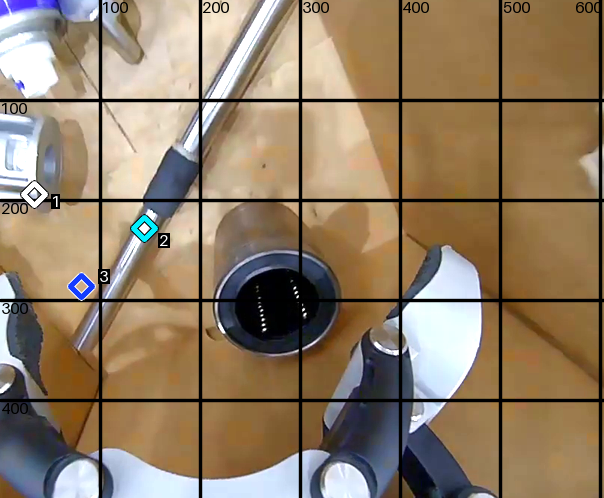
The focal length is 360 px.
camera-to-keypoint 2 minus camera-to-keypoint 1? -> Roughly 4.5 centimetres farther from the camera.
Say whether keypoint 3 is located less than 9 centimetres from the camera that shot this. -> No.
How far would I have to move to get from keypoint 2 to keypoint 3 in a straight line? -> Estimated: 7.0 centimetres.
